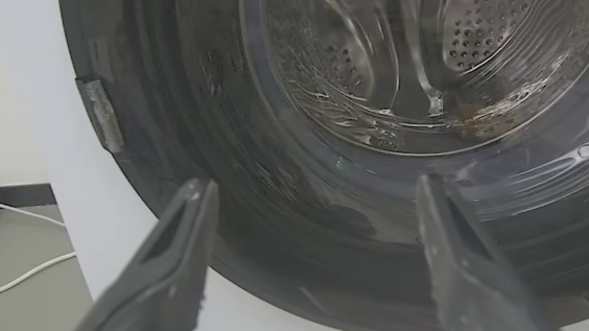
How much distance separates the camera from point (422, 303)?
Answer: 38.4 cm
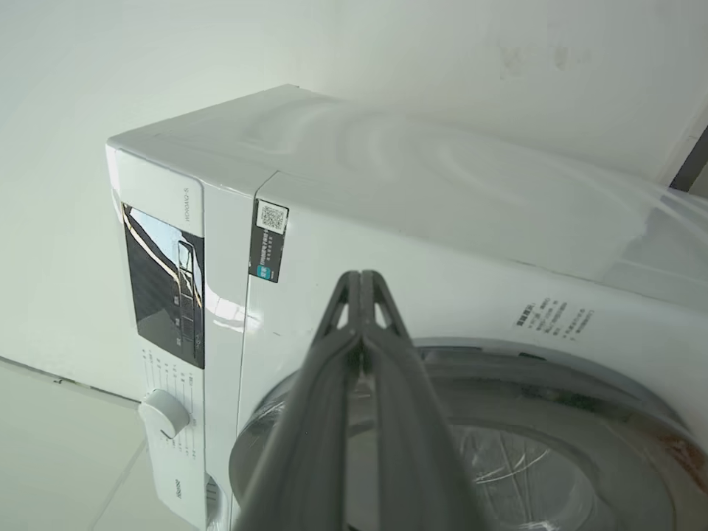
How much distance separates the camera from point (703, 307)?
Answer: 26.6 cm
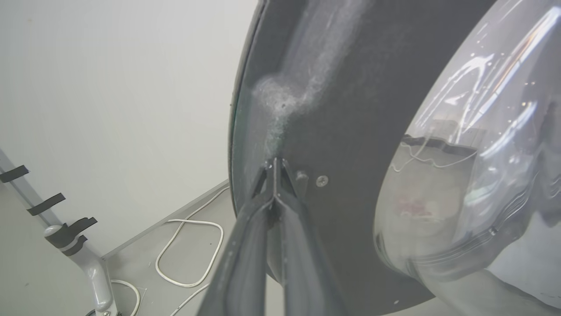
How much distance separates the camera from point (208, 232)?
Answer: 84.7 cm
